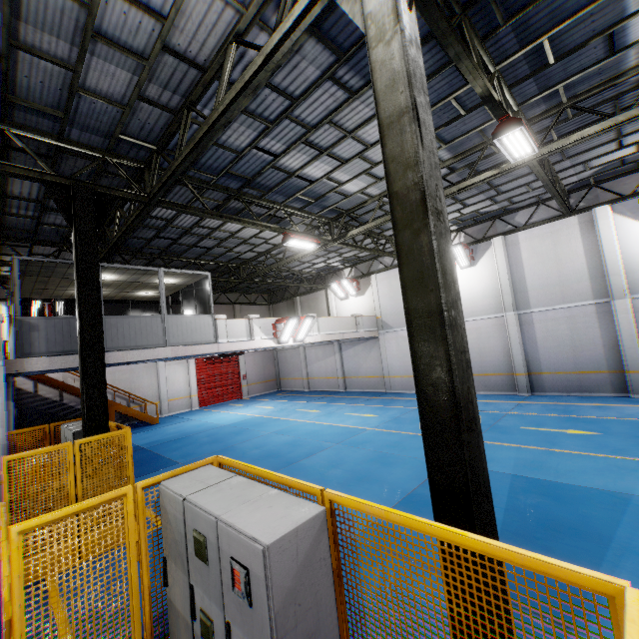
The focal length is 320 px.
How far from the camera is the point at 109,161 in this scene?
833 centimetres

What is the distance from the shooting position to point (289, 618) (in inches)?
88.9

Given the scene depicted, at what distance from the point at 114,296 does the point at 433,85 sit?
15.5m

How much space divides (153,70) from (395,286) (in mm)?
16846

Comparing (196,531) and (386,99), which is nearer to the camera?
(196,531)

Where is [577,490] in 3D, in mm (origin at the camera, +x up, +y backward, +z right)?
(-3496, -6523, 5270)

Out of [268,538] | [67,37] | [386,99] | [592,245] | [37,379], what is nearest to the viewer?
[268,538]

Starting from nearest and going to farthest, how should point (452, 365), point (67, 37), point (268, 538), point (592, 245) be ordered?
point (268, 538) < point (452, 365) < point (67, 37) < point (592, 245)

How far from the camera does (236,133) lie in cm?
817

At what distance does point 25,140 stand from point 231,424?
1377 centimetres

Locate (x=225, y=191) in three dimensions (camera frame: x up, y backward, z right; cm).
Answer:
(426, -1060, -313)

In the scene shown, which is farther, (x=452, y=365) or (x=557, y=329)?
(x=557, y=329)

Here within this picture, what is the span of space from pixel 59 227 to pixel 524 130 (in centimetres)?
1509

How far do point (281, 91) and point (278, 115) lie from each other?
2.55ft

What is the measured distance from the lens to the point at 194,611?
2.99 meters

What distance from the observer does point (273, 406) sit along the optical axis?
21.0 m

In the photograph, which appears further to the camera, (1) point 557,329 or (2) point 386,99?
(1) point 557,329

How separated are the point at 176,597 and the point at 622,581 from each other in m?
3.83

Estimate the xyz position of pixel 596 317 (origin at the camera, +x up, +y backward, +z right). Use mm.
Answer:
(108, -13820, 11985)

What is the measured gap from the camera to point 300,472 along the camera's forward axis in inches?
363

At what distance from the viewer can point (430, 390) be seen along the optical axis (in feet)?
9.94

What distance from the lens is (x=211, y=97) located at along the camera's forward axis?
6965 mm

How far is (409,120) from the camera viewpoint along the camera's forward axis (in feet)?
10.2
